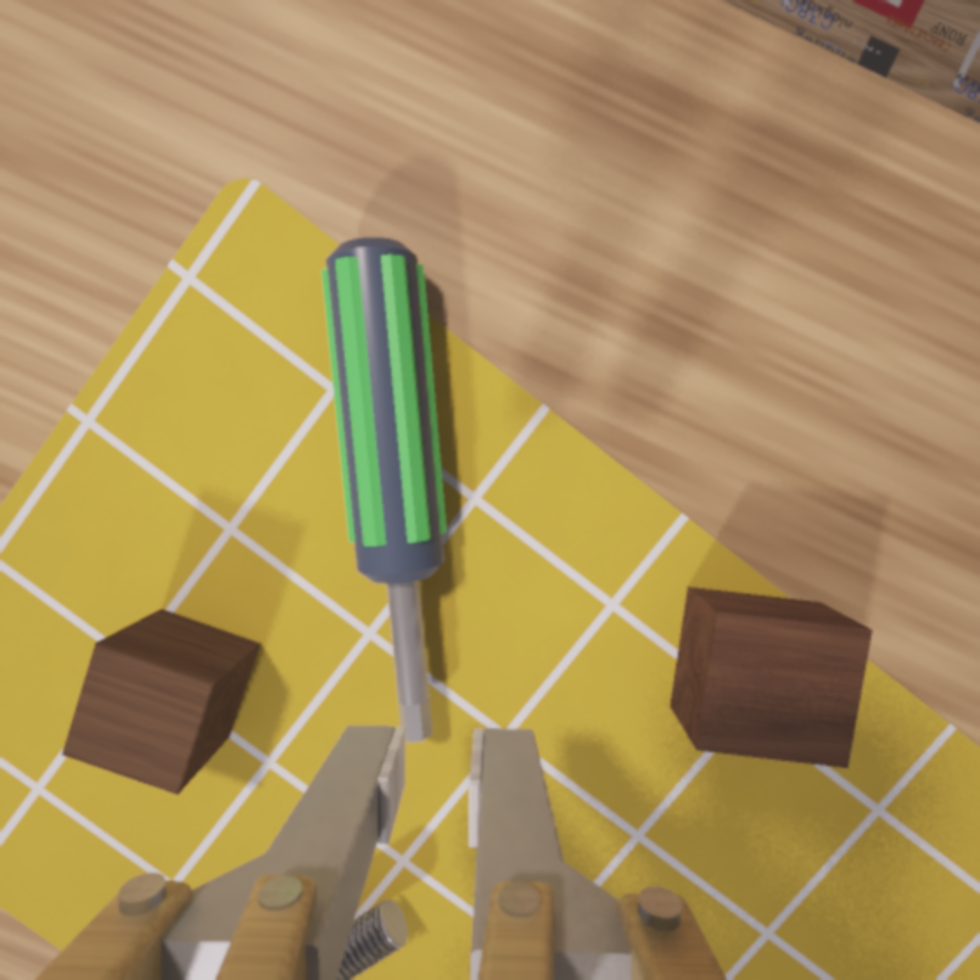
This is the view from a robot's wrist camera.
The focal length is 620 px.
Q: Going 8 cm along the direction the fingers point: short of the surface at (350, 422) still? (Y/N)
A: N
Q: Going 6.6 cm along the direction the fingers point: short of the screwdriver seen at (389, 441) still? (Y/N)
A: N
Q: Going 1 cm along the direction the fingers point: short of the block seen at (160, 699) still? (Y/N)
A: Y
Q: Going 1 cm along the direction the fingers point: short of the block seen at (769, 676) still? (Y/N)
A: Y
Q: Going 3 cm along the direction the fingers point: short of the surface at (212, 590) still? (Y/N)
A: Y
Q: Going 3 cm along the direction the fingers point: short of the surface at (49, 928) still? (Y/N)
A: Y
